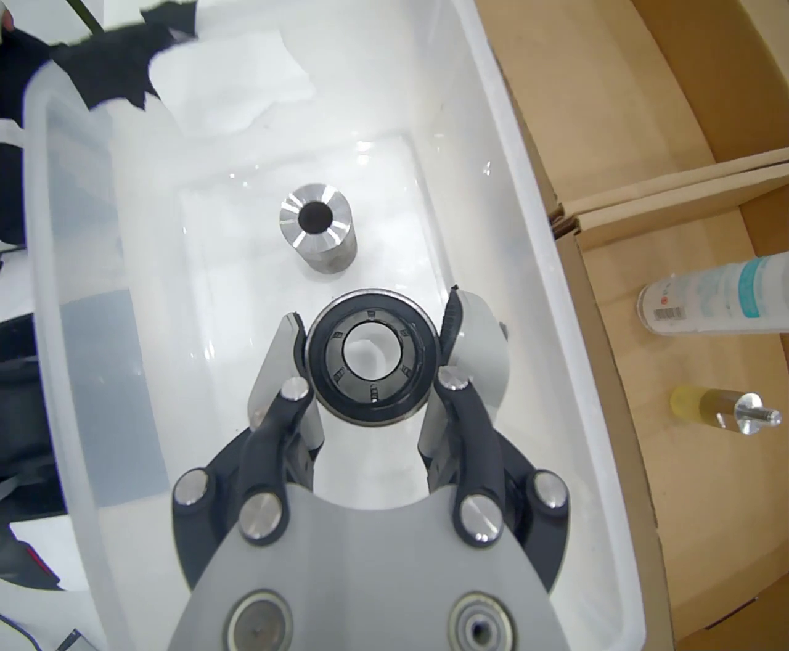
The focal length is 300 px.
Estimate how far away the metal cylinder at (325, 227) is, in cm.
15.4
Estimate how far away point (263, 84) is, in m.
0.149
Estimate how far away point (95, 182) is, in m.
0.146
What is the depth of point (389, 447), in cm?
19.2
